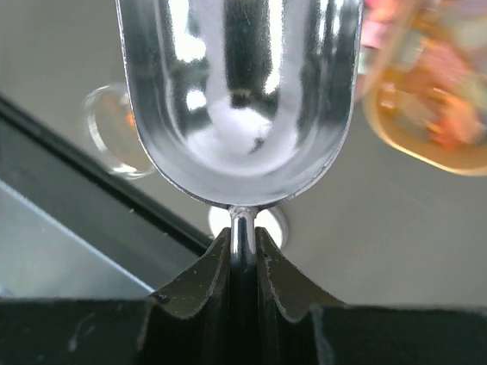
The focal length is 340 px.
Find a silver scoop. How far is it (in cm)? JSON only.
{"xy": [241, 64], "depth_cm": 9.4}
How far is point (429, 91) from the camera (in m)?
0.22
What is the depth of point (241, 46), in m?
0.09
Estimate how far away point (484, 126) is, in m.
0.22
